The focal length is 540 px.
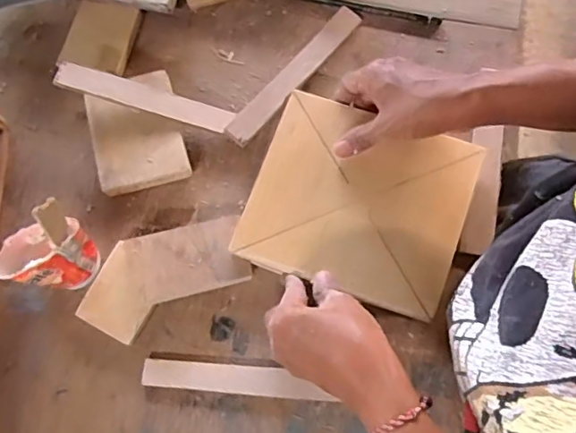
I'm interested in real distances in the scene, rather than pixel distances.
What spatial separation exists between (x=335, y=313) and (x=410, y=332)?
0.325 feet

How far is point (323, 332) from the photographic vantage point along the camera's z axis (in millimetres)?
346

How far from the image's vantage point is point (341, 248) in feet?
1.379

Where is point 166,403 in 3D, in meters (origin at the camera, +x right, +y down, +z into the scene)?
(-0.094, 0.145, 0.421)

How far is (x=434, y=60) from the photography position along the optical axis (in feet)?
1.618

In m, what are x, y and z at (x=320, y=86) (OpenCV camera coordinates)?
(0.030, -0.118, 0.494)

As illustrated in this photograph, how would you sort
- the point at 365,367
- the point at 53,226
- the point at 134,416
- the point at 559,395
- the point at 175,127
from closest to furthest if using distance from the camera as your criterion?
the point at 559,395
the point at 365,367
the point at 53,226
the point at 134,416
the point at 175,127

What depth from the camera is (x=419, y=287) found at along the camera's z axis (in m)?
0.413

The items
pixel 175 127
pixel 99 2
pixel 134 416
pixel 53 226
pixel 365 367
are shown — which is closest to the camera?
pixel 365 367

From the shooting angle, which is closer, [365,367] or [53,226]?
[365,367]

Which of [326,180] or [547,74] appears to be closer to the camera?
[547,74]

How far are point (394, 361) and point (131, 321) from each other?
0.217 metres

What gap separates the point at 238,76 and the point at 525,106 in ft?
0.839

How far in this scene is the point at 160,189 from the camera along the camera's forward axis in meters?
0.473

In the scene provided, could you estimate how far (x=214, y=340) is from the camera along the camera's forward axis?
1.428 ft

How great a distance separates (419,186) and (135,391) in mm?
276

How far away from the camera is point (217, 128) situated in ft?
1.552

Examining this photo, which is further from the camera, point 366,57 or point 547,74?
point 366,57

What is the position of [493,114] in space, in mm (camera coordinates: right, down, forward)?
(139, -69, 367)

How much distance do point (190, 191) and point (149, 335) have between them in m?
0.126

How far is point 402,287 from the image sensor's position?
1.349 ft

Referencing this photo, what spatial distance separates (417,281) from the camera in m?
0.414

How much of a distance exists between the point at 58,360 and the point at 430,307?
0.297 metres
